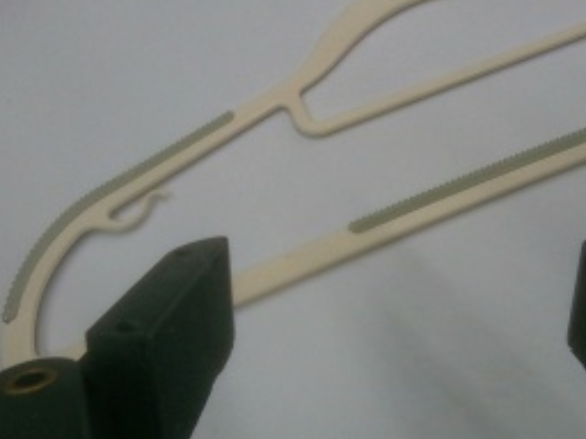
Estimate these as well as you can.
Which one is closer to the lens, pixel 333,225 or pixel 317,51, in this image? Pixel 333,225 is closer to the camera.
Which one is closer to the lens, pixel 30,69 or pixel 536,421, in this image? Pixel 536,421 is closer to the camera.
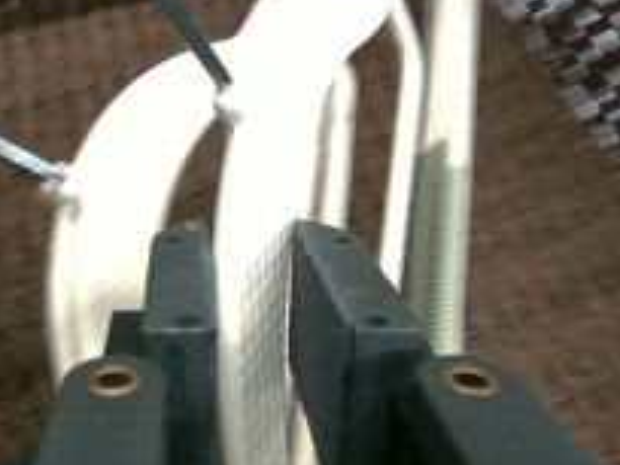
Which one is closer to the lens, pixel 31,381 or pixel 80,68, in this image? Pixel 31,381 is closer to the camera.
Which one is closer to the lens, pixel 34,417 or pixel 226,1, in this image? Pixel 34,417 is closer to the camera.
